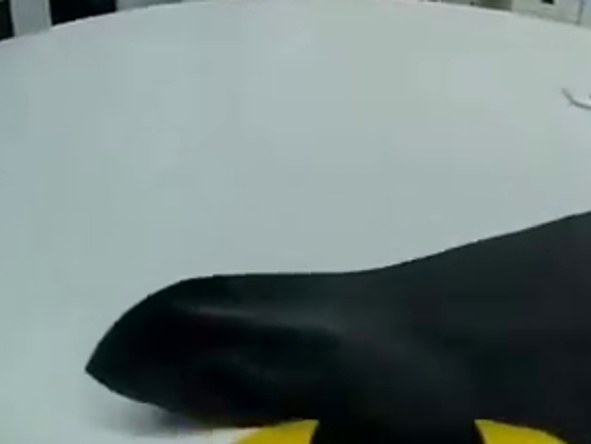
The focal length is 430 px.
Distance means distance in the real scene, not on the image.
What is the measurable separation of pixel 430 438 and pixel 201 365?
0.078 metres

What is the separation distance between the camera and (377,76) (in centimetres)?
39.6

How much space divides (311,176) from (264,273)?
82 millimetres

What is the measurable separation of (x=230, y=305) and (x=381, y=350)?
0.055 m

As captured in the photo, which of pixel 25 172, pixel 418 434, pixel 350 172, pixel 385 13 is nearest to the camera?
pixel 418 434

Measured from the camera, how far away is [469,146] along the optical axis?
0.274 m

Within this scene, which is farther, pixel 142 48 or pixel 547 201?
pixel 142 48

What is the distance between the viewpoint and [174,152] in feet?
0.956

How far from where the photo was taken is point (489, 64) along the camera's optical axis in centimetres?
44.2

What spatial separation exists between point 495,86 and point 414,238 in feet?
0.862

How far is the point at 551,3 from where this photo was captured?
5.889 feet

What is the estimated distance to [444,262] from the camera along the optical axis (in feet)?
0.599

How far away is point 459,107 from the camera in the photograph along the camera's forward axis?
1.083 feet

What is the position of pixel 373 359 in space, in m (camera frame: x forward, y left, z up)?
(0.141, -0.026, -0.047)

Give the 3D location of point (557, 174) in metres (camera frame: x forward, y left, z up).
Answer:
(0.243, -0.168, 0.033)

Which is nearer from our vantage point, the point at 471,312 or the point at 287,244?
the point at 471,312

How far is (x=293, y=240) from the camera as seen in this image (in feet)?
0.678
